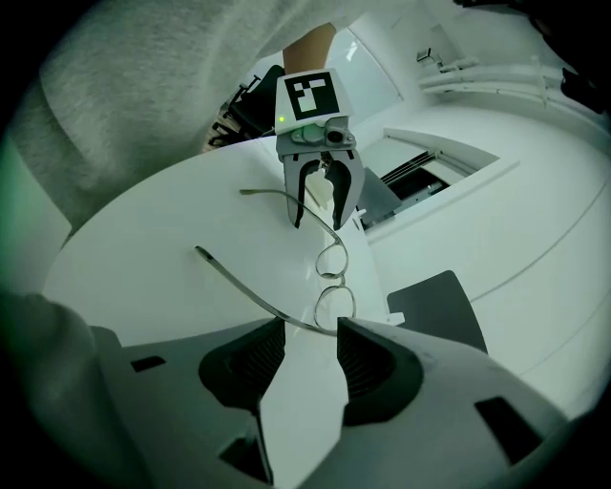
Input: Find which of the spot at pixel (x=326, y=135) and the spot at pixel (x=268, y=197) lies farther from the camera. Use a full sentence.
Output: Of the spot at pixel (x=326, y=135) and the spot at pixel (x=268, y=197), the one sitting further away is the spot at pixel (x=268, y=197).
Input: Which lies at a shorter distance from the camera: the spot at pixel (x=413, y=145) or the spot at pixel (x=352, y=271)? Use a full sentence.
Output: Looking at the spot at pixel (x=413, y=145) and the spot at pixel (x=352, y=271), what sits nearer the lens is the spot at pixel (x=352, y=271).
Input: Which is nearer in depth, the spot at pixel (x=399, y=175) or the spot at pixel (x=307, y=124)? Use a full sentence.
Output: Between the spot at pixel (x=399, y=175) and the spot at pixel (x=307, y=124), the one closer to the camera is the spot at pixel (x=307, y=124).
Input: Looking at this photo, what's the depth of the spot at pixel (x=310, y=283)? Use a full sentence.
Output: The spot at pixel (x=310, y=283) appears at a camera distance of 19.9 centimeters.
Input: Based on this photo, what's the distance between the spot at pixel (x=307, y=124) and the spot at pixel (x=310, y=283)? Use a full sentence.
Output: The estimated distance from the spot at pixel (x=310, y=283) to the spot at pixel (x=307, y=124) is 20.6 centimeters.
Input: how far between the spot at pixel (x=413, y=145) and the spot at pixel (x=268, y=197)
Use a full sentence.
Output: The straight-line distance between the spot at pixel (x=413, y=145) and the spot at pixel (x=268, y=197) is 217.0 centimeters.
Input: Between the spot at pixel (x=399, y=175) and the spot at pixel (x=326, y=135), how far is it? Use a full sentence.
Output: The Euclidean distance from the spot at pixel (x=326, y=135) to the spot at pixel (x=399, y=175) measures 161.5 centimeters.
